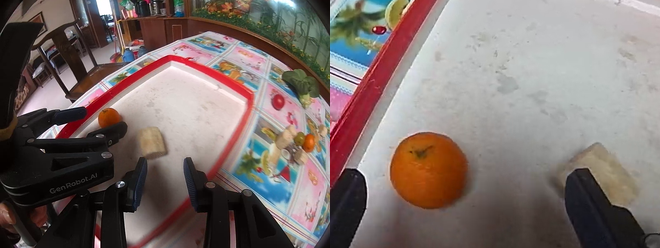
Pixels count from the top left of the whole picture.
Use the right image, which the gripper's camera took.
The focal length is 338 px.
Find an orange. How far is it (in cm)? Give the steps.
Pixel: (429, 171)
Opposite edges: (389, 171), (468, 171)
Apparent size = 468 - 389 = 79 px
Actual size ~ 3.4 cm
Depth = focal length * actual size / apparent size = 338 * 3.4 / 79 = 14.5 cm
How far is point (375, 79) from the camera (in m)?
0.169
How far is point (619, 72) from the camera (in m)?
0.197
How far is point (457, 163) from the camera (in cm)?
14.2
